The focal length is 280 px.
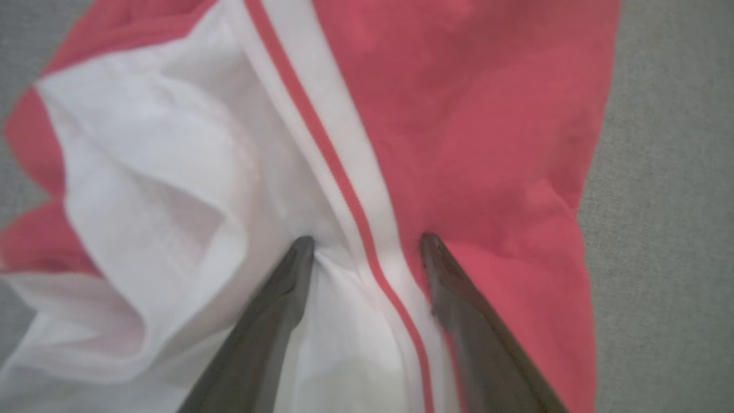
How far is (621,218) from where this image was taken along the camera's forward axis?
119mm

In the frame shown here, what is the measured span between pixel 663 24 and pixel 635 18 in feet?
0.061

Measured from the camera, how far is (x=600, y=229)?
0.386ft

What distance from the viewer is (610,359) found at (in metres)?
0.125

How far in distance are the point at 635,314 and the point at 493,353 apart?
114 mm

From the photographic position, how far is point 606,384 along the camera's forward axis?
125mm

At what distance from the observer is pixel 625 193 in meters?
0.119

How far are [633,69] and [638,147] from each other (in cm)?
3.5

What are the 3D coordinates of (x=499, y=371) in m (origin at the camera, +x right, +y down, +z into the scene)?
(0.029, 0.034, 0.061)

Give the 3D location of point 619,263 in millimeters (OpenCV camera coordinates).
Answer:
(112, 20, 120)

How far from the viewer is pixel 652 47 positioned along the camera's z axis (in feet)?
0.395

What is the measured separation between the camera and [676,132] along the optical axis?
0.402 feet

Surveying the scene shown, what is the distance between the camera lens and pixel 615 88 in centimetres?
11.7

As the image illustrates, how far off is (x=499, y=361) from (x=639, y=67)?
0.148 meters

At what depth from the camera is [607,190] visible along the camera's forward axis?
4.62 inches

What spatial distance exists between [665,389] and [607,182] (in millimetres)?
116

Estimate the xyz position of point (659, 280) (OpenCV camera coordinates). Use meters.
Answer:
(0.137, 0.029, 0.125)
